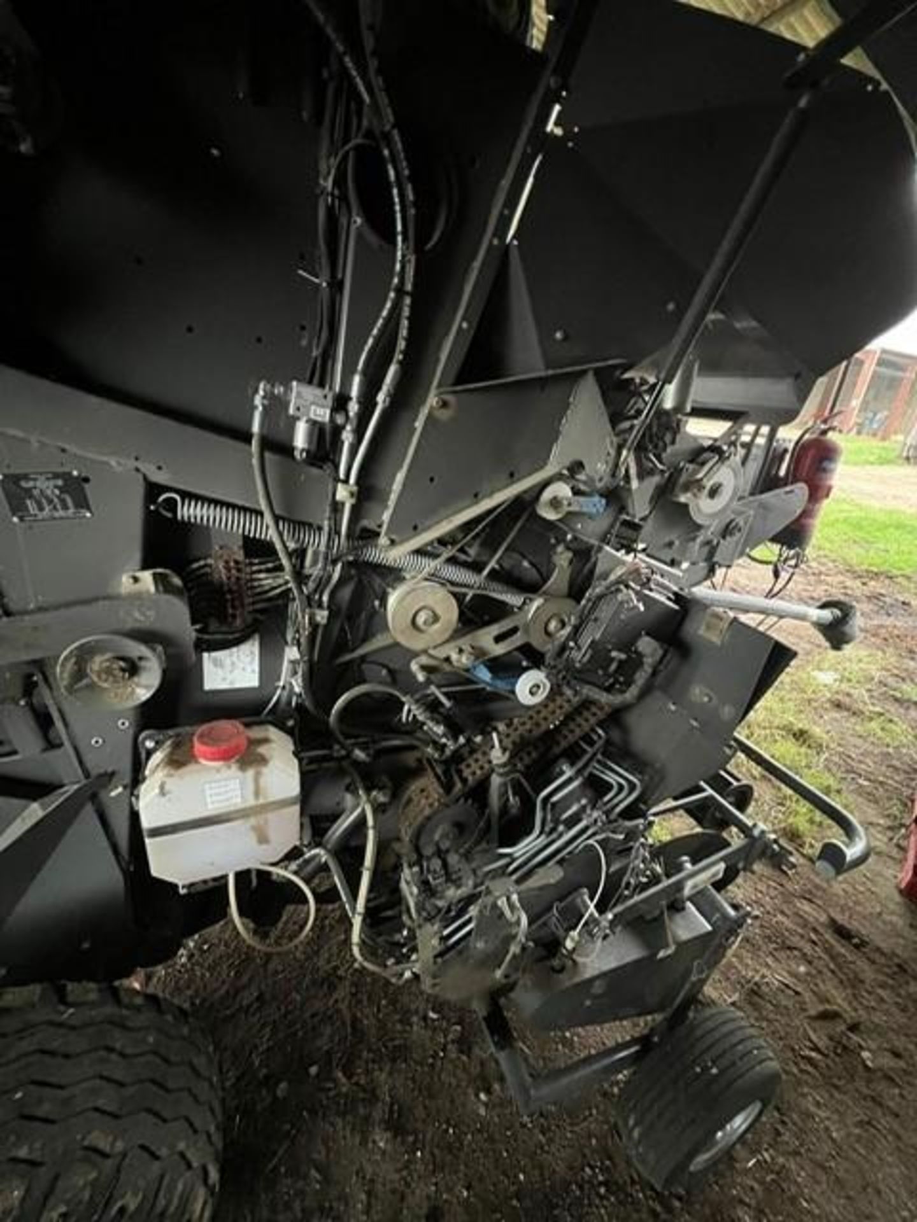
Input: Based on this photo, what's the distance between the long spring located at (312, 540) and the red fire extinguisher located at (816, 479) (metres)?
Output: Somewhere around 2.37 meters.
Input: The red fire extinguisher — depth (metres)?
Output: Somewhere near 2.71 meters.
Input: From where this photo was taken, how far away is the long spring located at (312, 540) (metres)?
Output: It's roughly 1.19 meters from the lens.
